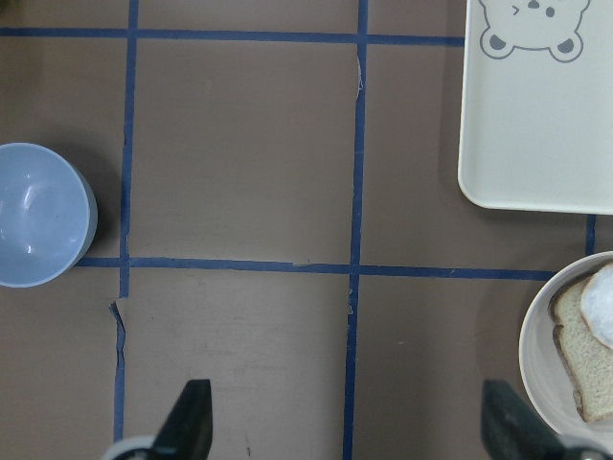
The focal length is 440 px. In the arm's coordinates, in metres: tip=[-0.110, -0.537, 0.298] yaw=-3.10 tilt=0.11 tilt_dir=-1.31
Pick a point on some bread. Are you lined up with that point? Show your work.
Bread: pixel (586, 358)
Going straight down, the gripper lands at: (328, 287)
Offset right in the image ≈ 0.257 m
Offset up in the image ≈ -0.071 m
Image right, in the arm's axes = (cos(yaw), sin(yaw)) = (cos(-3.10), sin(-3.10)) = (-0.999, -0.042)
Image up, in the arm's axes = (-sin(yaw), cos(yaw)) = (0.042, -0.999)
Move = offset right × image right + offset up × image up = 0.257 × (-0.999, -0.042) + (-0.071) × (0.042, -0.999) = (-0.260, 0.060) m
New position = tip + move = (-0.110, -0.537) + (-0.260, 0.060) = (-0.370, -0.477) m
Distance to move = √((-0.260)² + 0.060²) = 0.267 m
Lined up (within 0.02 m)? 0.267 ≥ 0.02, so no
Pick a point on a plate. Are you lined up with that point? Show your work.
Plate: pixel (546, 379)
Going straight down, the gripper lands at: (328, 287)
Offset right in the image ≈ 0.221 m
Offset up in the image ≈ -0.094 m
Image right, in the arm's axes = (cos(yaw), sin(yaw)) = (cos(-3.10), sin(-3.10)) = (-0.999, -0.042)
Image up, in the arm's axes = (-sin(yaw), cos(yaw)) = (0.042, -0.999)
Move = offset right × image right + offset up × image up = 0.221 × (-0.999, -0.042) + (-0.094) × (0.042, -0.999) = (-0.225, 0.085) m
New position = tip + move = (-0.110, -0.537) + (-0.225, 0.085) = (-0.335, -0.452) m
Distance to move = √((-0.225)² + 0.085²) = 0.241 m
Lined up (within 0.02 m)? 0.241 ≥ 0.02, so no
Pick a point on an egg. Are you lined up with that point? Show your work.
Egg: pixel (597, 296)
Going straight down, the gripper lands at: (328, 287)
Offset right in the image ≈ 0.264 m
Offset up in the image ≈ -0.008 m
Image right, in the arm's axes = (cos(yaw), sin(yaw)) = (cos(-3.10), sin(-3.10)) = (-0.999, -0.042)
Image up, in the arm's axes = (-sin(yaw), cos(yaw)) = (0.042, -0.999)
Move = offset right × image right + offset up × image up = 0.264 × (-0.999, -0.042) + (-0.008) × (0.042, -0.999) = (-0.264, -0.003) m
New position = tip + move = (-0.110, -0.537) + (-0.264, -0.003) = (-0.374, -0.540) m
Distance to move = √((-0.264)² + (-0.003)²) = 0.264 m
Lined up (within 0.02 m)? 0.264 ≥ 0.02, so no
